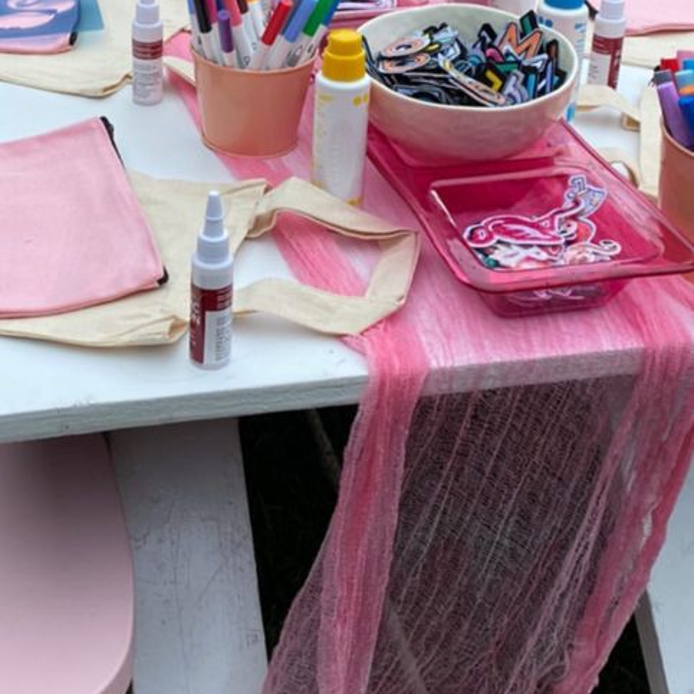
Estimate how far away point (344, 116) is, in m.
1.14
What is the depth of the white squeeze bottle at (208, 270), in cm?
97.4
